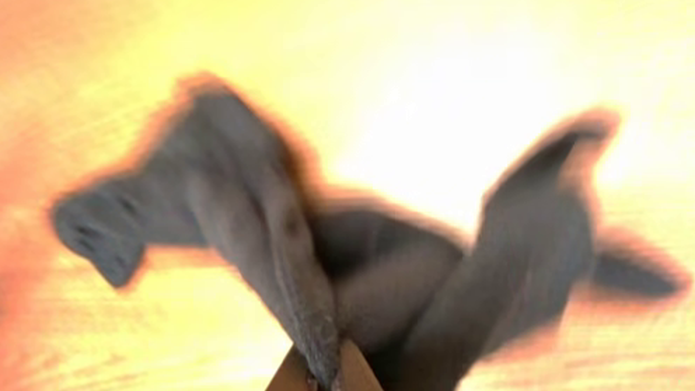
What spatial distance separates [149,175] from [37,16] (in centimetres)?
27.9

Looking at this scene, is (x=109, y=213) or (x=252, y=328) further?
(x=109, y=213)

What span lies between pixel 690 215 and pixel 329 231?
10.33 inches

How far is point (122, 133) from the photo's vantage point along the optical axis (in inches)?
18.48

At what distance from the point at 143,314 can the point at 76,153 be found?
0.645 feet

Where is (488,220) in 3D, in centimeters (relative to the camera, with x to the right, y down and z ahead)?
(10.9, 2.0, 36.0)

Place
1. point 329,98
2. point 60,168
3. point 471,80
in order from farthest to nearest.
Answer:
point 60,168 → point 329,98 → point 471,80

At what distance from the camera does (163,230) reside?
436mm

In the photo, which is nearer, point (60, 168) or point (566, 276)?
point (566, 276)

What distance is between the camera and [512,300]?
34.5 cm

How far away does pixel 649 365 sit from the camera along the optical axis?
0.324m

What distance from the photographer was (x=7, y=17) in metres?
0.538

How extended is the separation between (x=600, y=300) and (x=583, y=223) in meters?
0.056

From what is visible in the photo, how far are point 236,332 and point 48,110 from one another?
1.126ft

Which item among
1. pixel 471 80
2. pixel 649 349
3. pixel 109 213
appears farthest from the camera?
pixel 109 213

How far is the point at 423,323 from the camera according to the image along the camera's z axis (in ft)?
1.119

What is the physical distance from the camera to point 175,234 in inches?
17.08

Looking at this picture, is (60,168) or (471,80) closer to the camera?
(471,80)

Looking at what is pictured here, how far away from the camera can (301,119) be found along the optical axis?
41.5 cm

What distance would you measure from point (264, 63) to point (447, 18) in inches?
6.79

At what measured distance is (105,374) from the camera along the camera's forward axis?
0.442m

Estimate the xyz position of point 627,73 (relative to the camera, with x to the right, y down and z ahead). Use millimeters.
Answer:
(209, -91, 348)

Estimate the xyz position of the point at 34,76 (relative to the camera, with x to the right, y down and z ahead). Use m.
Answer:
(-0.371, -0.141, 0.514)
